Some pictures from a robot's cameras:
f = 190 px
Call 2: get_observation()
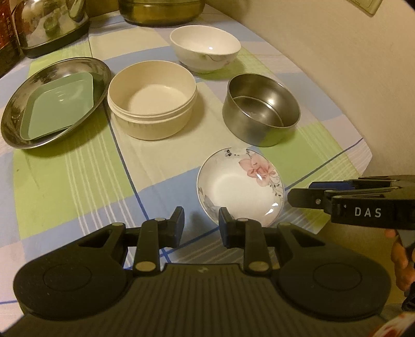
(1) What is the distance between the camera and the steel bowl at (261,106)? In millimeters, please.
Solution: 307 mm
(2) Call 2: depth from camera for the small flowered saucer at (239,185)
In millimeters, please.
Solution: 231 mm
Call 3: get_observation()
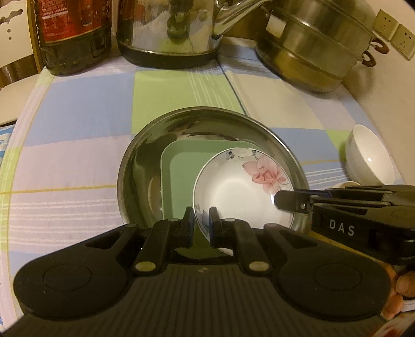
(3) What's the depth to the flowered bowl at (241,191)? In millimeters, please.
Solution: 188 mm
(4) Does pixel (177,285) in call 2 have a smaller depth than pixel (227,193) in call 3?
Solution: Yes
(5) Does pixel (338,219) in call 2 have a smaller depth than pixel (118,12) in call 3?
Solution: Yes
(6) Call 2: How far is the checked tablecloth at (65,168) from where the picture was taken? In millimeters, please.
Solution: 208 mm
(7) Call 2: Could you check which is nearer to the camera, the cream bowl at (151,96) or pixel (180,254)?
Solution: Pixel (180,254)
